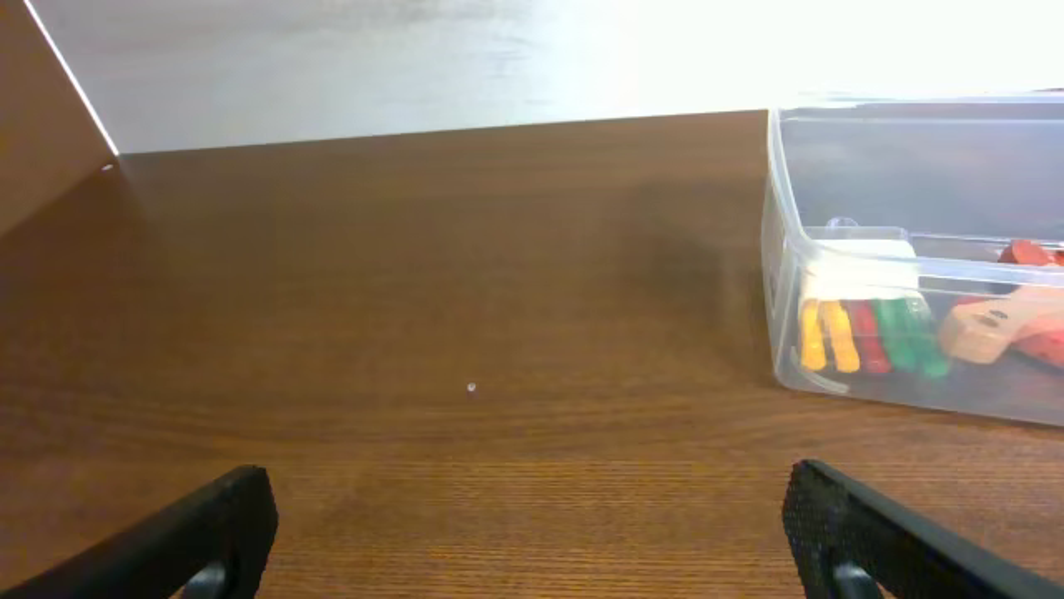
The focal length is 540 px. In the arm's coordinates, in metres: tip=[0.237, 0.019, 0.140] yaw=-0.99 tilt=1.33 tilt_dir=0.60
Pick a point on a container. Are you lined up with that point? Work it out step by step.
Container: at (915, 190)
Spot straight below the gripper: below the picture
Offset right in the picture ≈ 0.250 m
Offset up in the picture ≈ 0.276 m
Picture right, in the arm's axes = (cos(yaw), sin(yaw)) = (cos(-0.99), sin(-0.99)) = (0.549, -0.836)
Picture up, in the arm's axes = (-sin(yaw), cos(yaw)) = (0.836, 0.549)
Move = offset right × picture right + offset up × picture up = 0.250 × (0.549, -0.836) + 0.276 × (0.836, 0.549) = (0.368, -0.057) m
Target = tip + move = (0.237, 0.019) + (0.368, -0.057) = (0.605, -0.038) m
Length of the move = √(0.368² + (-0.057)²) = 0.372 m
Lined up (within 0.02 m)? 0.372 ≥ 0.02, so no
